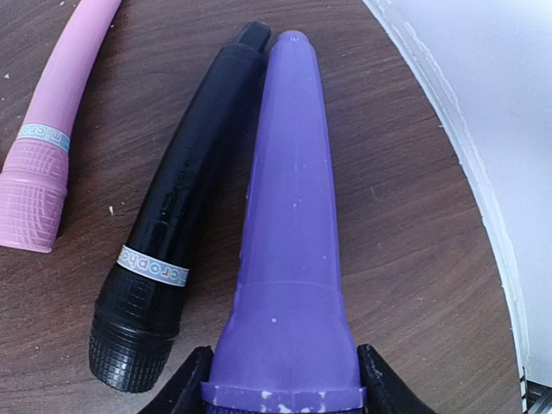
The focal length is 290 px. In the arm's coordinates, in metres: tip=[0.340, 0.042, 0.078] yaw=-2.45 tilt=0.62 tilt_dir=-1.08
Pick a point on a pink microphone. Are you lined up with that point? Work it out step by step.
Pink microphone: pixel (33, 177)
Going straight down, the gripper lands at: (284, 361)
Offset right in the picture ≈ -0.128 m
Offset up in the picture ≈ 0.074 m
Picture right, in the arm's axes = (cos(yaw), sin(yaw)) = (cos(-2.45), sin(-2.45)) = (-0.770, -0.638)
Picture up, in the arm's axes = (-sin(yaw), cos(yaw)) = (0.638, -0.770)
Move = offset right * picture right + offset up * picture up = -0.128 * (-0.770, -0.638) + 0.074 * (0.638, -0.770) = (0.146, 0.025) m
Target = tip + move = (0.340, 0.042) + (0.146, 0.025) = (0.486, 0.067) m
Distance to move = sqrt(0.146^2 + 0.025^2) = 0.148 m
Lined up (within 0.02 m)? 0.148 >= 0.02, so no
